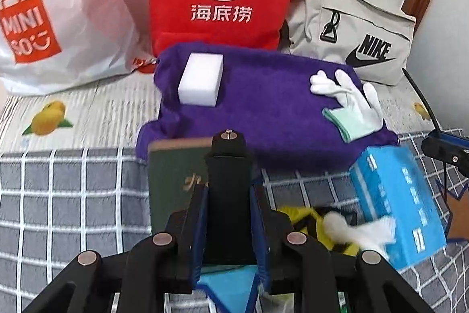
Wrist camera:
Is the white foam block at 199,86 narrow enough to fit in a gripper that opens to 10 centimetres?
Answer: yep
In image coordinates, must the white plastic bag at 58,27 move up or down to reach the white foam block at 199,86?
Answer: down
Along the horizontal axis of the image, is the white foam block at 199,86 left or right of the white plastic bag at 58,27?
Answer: right
